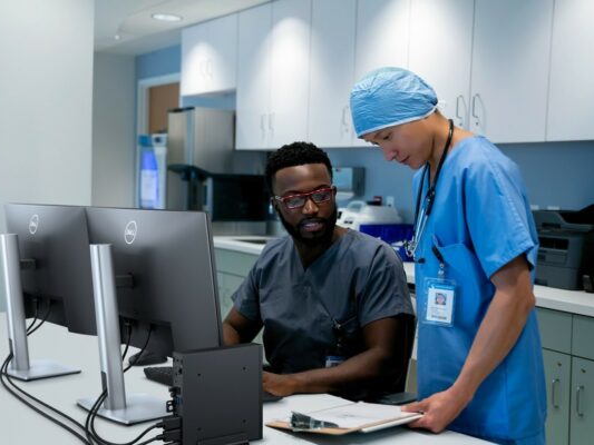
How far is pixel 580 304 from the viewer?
2.56 m

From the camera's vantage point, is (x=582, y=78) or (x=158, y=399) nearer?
(x=158, y=399)

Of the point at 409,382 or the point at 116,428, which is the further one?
the point at 409,382

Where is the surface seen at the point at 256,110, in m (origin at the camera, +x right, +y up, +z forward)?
(-0.27, 0.76, 4.92)

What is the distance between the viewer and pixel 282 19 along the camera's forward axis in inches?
183

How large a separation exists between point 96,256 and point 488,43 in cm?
237

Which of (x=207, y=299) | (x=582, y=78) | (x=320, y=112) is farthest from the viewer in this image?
(x=320, y=112)

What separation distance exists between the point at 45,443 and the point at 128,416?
19cm

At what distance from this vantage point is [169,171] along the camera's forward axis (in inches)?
216

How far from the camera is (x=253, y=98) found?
4.95 metres

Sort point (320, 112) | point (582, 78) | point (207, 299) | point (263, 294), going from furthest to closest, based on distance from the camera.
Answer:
point (320, 112)
point (582, 78)
point (263, 294)
point (207, 299)

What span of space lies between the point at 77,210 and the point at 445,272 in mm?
913

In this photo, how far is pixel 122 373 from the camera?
1588mm

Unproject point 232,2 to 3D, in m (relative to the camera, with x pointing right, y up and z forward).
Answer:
(-0.43, 1.47, 4.81)

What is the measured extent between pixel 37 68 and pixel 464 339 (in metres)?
2.54

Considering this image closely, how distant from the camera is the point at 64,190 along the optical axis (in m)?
3.41

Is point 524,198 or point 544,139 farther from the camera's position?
point 544,139

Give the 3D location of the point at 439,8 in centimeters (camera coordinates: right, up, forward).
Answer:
(70, 105, 357)

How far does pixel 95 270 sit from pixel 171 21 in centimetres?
427

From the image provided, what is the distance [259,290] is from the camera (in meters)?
2.11

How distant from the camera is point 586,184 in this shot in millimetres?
3291

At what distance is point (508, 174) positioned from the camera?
1.56 meters

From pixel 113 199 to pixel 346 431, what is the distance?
6.28 meters
